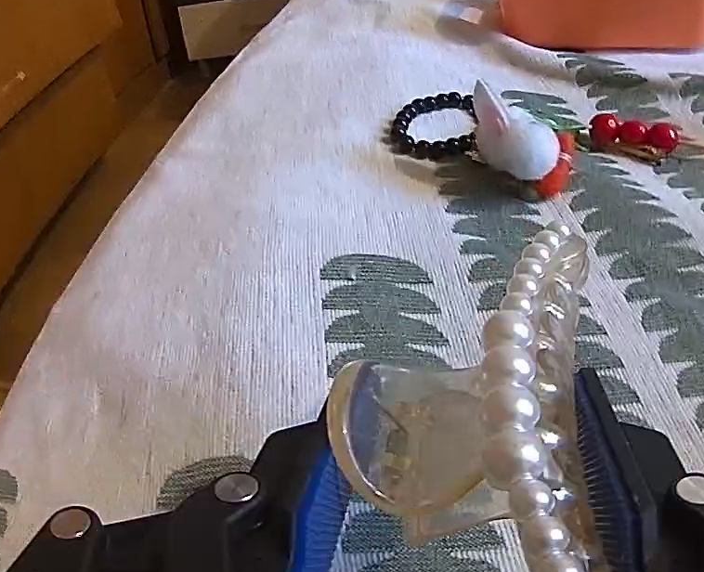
### quick q: pixel (x=344, y=99) under 18 cm from the cam?
No.

### What distance is pixel (x=158, y=301) from the camera at? Answer in centimetres.
Roughly 25.2 cm.

### Okay, pixel (x=120, y=503) versus pixel (x=431, y=273): which one's closer to the camera?
Pixel (x=120, y=503).

### Which one is farther, camera-wise: pixel (x=579, y=61) or pixel (x=56, y=217)?
Pixel (x=56, y=217).

### Quick check: how far is pixel (x=579, y=61) from pixel (x=56, y=217)? Answer in centimetres.
Roughly 107.4 cm.

### Tell me how far into the scene pixel (x=38, y=145) sits, measured from the camera. Answer in centimetres.
Roughly 89.7 cm.

### Give an estimate of the distance between pixel (x=120, y=503) and pixel (x=431, y=273). Answer in centimetres.
Roughly 15.3 cm.

